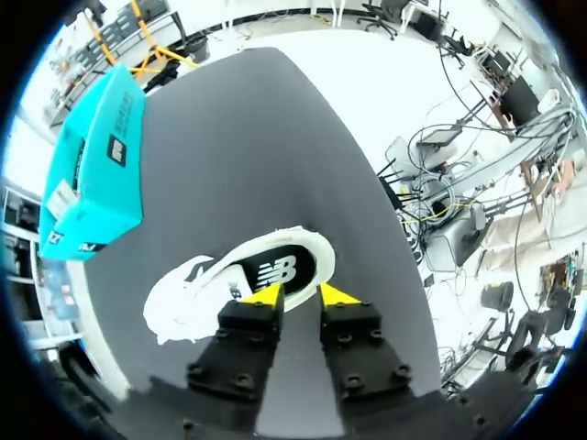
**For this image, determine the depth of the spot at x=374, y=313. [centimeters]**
Roughly 7.5 centimeters from the viewpoint.

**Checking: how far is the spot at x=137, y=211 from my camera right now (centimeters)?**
About 25.5 centimeters.

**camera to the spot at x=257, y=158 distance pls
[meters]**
Maybe 0.300 meters.

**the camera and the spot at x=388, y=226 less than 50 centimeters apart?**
yes

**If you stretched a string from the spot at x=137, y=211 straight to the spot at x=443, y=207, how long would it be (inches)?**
I get 49.5 inches.

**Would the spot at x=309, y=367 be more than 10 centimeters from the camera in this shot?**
yes

